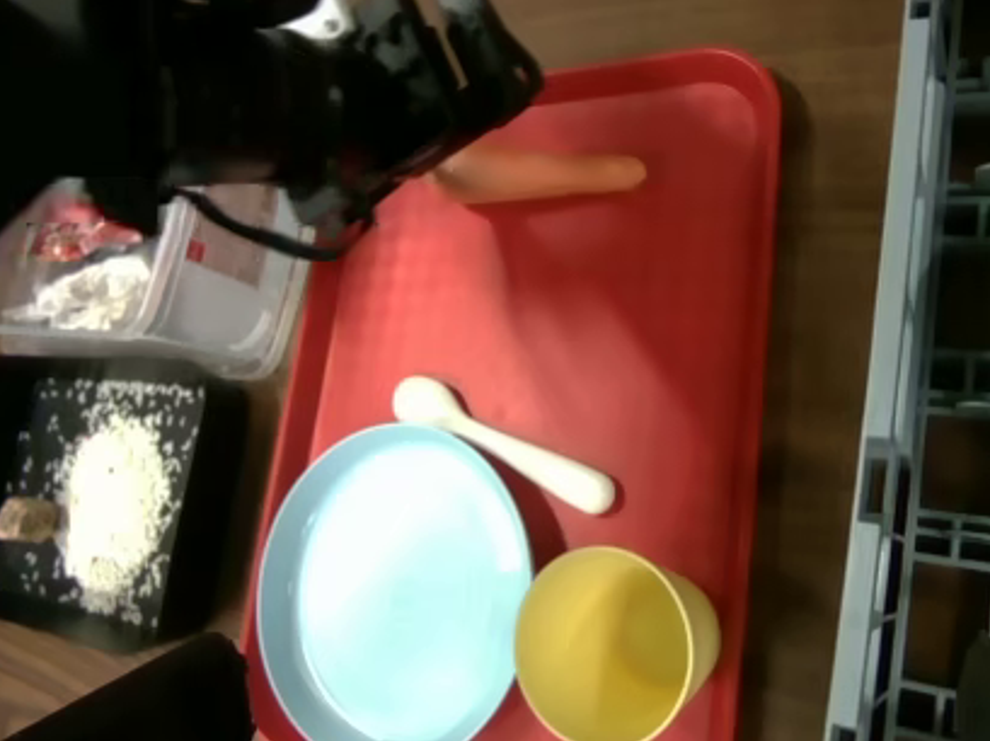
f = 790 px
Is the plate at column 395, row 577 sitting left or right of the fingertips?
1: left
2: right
1
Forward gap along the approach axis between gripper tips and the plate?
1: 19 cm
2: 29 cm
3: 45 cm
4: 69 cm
2
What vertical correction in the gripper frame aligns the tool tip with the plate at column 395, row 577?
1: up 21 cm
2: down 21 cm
2
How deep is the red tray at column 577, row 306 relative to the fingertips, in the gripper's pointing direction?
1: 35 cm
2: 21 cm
1
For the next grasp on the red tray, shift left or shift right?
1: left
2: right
1
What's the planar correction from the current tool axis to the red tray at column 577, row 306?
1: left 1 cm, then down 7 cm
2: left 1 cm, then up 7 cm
1
